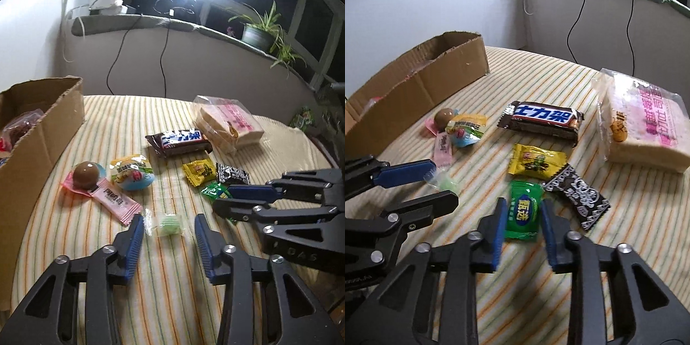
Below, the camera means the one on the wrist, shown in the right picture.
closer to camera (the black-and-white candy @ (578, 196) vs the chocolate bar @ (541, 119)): The black-and-white candy.
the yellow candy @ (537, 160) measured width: 2.5 cm.
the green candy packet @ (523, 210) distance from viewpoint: 11.6 cm.
